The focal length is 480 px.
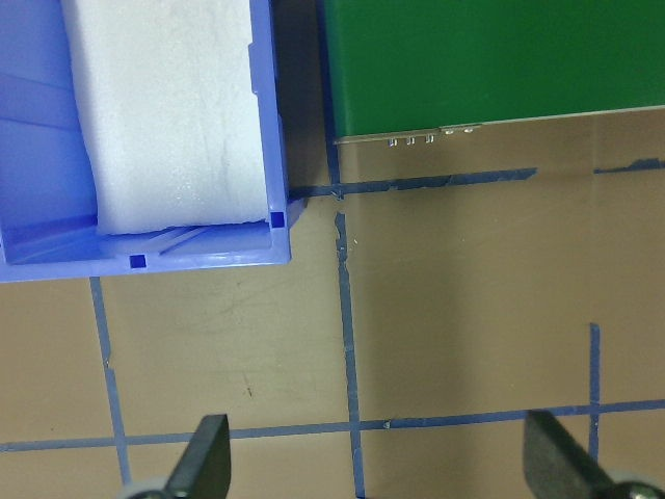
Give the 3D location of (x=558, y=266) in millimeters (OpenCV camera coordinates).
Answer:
(213, 15, 459)

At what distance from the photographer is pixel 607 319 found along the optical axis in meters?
0.47

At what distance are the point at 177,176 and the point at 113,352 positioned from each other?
198mm

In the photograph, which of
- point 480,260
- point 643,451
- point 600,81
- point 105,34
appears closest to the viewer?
point 600,81

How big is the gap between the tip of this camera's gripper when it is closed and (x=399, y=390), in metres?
0.34

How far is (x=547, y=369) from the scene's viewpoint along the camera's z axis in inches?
18.81

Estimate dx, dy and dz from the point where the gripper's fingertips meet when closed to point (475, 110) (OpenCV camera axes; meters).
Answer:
(0.093, -0.163, 0.203)

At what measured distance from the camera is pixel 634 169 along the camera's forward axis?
443 mm

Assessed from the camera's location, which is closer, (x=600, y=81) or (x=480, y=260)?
(x=600, y=81)

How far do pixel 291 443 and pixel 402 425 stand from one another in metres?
0.12

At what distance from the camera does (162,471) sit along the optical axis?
0.50m

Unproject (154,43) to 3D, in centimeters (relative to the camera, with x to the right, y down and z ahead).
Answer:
(-15.0, -17.3, 39.9)

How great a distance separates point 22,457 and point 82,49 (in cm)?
41.7

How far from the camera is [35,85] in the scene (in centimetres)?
36.4

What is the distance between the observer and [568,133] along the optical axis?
0.44 meters

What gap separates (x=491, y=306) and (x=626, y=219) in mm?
147

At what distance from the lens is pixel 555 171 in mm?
444

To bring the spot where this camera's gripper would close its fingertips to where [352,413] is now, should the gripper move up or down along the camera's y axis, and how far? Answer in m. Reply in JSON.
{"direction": "down", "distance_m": 0.107}

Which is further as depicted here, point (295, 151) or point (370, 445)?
point (370, 445)

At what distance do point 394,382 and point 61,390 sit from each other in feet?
1.11

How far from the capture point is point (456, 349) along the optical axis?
0.47m

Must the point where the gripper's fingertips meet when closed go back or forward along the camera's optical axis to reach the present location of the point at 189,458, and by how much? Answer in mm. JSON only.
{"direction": "back", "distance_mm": 41}

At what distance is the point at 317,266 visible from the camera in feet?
1.52

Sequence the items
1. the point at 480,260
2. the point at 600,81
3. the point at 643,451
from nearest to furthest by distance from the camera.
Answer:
the point at 600,81
the point at 480,260
the point at 643,451

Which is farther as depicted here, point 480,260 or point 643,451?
point 643,451

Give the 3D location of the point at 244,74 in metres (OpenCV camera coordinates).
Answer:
(-0.076, -0.148, 0.402)

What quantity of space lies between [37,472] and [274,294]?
0.32 meters
